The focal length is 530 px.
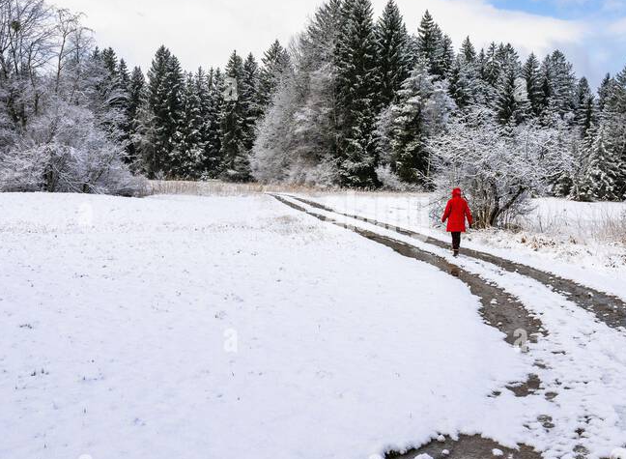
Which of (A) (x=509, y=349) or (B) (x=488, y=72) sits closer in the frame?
(A) (x=509, y=349)

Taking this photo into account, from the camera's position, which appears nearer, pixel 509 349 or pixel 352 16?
pixel 509 349

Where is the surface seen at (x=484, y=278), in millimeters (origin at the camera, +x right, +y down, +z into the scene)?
(4453, 1265, 13013)

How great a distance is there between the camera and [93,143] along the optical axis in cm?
3493

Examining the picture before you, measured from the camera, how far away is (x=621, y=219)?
20858 mm

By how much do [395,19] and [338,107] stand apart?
896 centimetres

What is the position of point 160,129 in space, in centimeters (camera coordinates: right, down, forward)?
(-1725, -1160, 6508)

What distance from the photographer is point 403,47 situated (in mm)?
46255

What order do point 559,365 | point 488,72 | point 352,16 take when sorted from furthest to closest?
point 488,72
point 352,16
point 559,365

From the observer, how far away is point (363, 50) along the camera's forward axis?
44.4m

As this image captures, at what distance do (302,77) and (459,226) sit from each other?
36.1 metres

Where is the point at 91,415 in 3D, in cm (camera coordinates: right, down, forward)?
(-232, 199, 584)

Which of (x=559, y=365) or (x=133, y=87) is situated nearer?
(x=559, y=365)

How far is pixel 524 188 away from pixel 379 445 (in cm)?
1829

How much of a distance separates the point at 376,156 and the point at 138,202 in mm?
20284

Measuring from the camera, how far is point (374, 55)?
44.8 metres

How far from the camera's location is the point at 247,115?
212 ft

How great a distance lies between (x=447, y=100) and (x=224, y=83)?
35.7 meters

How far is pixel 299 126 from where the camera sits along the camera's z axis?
47652 millimetres

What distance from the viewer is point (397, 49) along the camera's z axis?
45.1 m

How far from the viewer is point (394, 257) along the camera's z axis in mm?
15749

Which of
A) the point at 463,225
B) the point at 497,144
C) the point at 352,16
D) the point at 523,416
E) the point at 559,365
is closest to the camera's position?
the point at 523,416

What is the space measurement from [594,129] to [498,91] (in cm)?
1220
